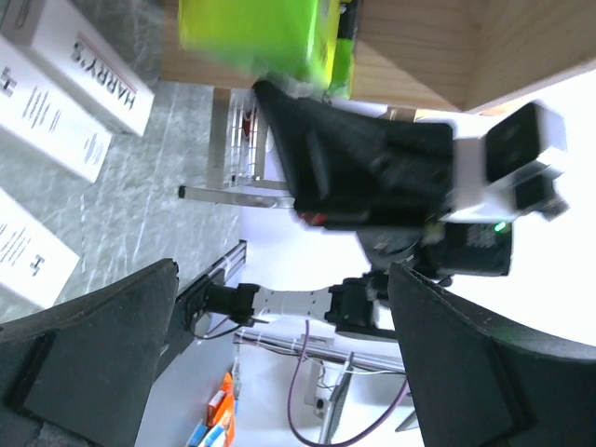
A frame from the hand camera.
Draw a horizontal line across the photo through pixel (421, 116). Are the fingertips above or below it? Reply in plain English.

In the photo, the fingertips are below pixel (421, 116).

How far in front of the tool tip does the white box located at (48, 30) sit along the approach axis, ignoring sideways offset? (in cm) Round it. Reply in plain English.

22 centimeters forward.

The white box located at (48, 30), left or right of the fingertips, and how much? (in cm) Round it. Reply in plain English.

Roughly 20 centimeters to the left for the white box located at (48, 30).

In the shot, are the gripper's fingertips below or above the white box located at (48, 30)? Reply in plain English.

In the shot, the gripper's fingertips are below the white box located at (48, 30).

